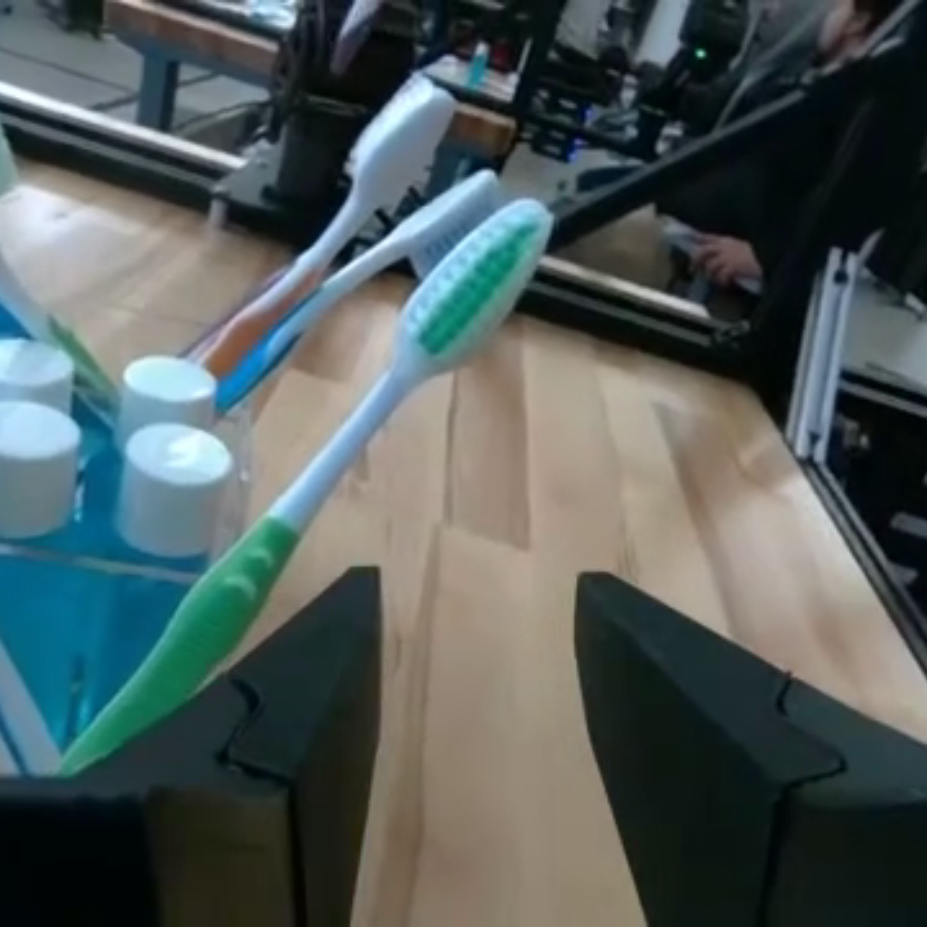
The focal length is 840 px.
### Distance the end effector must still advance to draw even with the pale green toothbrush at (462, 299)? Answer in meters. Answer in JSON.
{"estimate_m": 0.03}

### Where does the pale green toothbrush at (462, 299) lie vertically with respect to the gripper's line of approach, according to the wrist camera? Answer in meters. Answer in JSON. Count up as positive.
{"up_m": 0.04}

